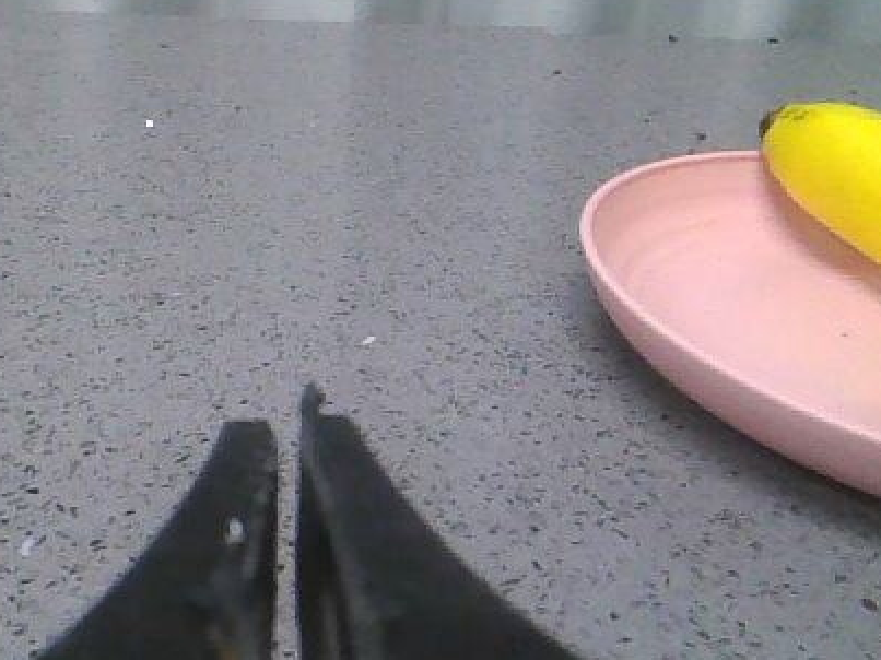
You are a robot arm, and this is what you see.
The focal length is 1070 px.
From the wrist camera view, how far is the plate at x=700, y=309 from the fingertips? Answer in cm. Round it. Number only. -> 25
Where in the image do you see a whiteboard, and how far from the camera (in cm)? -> Whiteboard not found.
